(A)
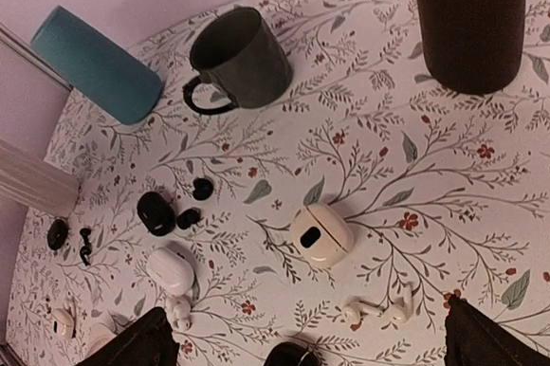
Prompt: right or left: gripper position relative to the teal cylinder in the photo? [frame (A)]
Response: right

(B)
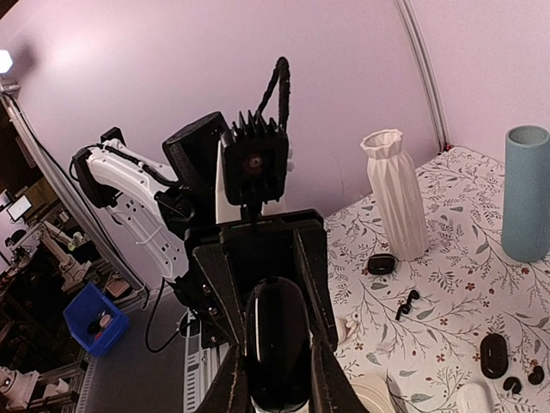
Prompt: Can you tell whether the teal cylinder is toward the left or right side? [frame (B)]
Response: right

